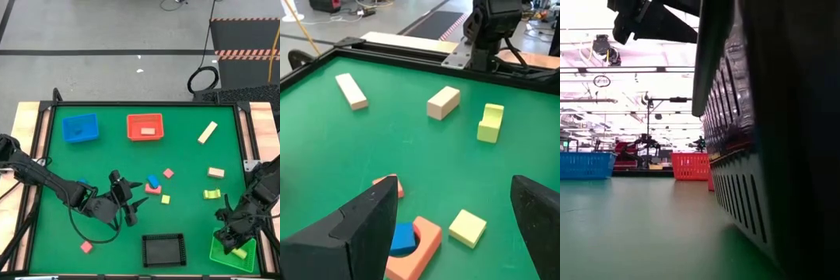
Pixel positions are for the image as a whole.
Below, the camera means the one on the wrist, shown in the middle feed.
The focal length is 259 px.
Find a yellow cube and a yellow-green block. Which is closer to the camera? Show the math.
Yellow cube: pixel (468, 226), depth: about 27.5 cm
Yellow-green block: pixel (489, 123), depth: about 38.8 cm
Depths: 27.5 < 38.8
Closer: yellow cube
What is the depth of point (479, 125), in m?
0.384
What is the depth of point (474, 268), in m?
0.258
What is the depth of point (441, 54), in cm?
59.1
